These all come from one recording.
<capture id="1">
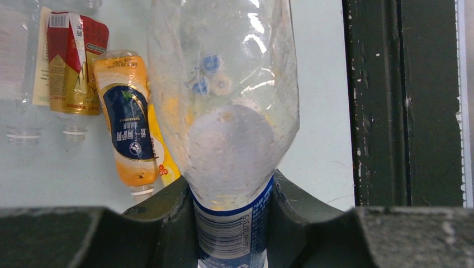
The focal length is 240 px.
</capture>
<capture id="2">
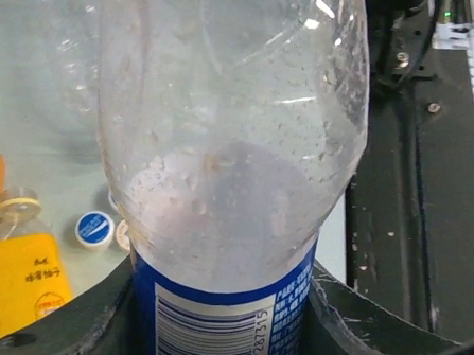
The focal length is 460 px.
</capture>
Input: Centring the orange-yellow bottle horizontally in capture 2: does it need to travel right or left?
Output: right
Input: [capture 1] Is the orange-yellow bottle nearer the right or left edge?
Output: left
